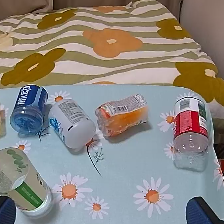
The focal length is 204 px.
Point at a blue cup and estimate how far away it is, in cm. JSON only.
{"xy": [29, 111], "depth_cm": 35.0}
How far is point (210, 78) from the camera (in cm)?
56.8
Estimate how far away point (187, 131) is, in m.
0.31
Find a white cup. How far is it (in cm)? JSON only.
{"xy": [71, 122], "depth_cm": 32.9}
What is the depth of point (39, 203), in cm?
28.1
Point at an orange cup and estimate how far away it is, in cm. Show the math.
Location: (121, 114)
Opposite edges: (98, 124), (147, 104)
Apparent size = sqrt((147 - 98)^2 + (124 - 104)^2) = 53 px
Real size ≈ 9.5 cm
Depth = focal length * real size / apparent size = 204 * 9.5 / 53 = 36.6 cm
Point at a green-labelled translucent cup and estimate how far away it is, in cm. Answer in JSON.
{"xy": [19, 180], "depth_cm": 22.1}
